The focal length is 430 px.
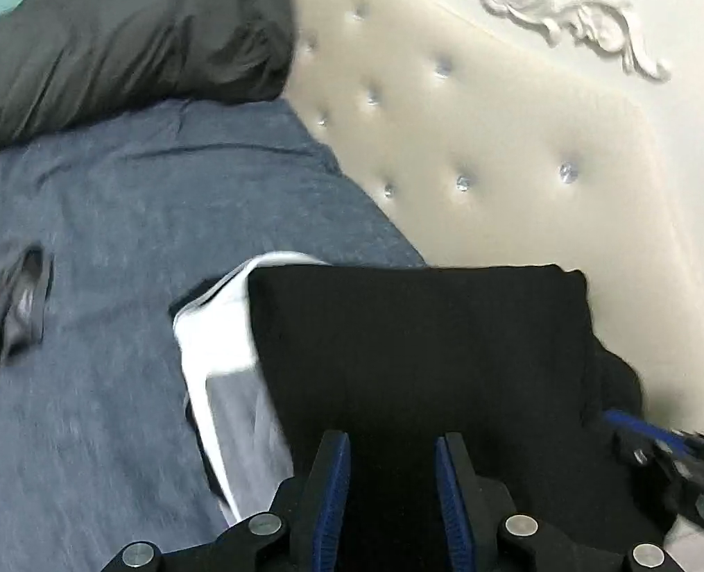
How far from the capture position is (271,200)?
1.941 feet

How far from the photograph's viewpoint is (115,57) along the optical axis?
555mm

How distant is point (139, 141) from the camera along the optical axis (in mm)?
617

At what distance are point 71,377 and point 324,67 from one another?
0.571m

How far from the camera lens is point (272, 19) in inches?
24.16

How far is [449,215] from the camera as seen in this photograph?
1.659ft

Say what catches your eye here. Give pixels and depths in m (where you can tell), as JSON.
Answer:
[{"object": "blue-grey bed sheet", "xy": [78, 272], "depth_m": 0.457}, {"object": "folded black garment", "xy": [424, 355]}, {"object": "cream tufted headboard", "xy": [493, 146], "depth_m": 0.427}, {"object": "dark grey duvet", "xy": [63, 71]}]

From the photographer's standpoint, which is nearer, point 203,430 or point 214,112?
point 203,430

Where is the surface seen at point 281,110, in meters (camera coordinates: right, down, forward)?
(-0.131, -0.320, 0.729)

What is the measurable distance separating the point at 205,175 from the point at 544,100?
468 millimetres

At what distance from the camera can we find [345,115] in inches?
24.50

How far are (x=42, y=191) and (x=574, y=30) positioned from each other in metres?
0.711

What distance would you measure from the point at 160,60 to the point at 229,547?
0.753 meters

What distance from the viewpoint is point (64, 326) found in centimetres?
40.9

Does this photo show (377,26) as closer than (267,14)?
Yes

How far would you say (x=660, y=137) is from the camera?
11.25 inches

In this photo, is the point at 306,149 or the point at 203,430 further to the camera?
the point at 306,149

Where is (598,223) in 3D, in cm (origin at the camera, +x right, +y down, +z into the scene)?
(22.9, -6.4, 35.0)
